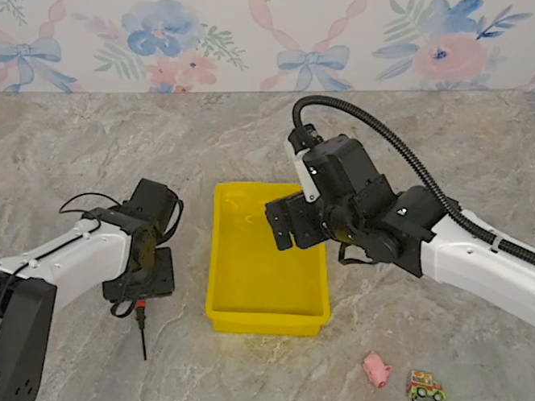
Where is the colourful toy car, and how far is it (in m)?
(420, 387), 0.840 m
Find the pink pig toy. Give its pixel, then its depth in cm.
(374, 366), 86.0 cm
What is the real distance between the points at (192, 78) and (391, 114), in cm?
40.7
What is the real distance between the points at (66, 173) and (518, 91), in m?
0.921
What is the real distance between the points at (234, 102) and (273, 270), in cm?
40.6
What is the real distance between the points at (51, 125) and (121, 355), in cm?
49.3
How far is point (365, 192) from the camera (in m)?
0.637
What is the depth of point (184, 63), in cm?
119.7
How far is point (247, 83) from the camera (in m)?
1.241
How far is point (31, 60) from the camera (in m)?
1.199
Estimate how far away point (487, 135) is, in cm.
116.6
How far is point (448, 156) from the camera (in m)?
1.127
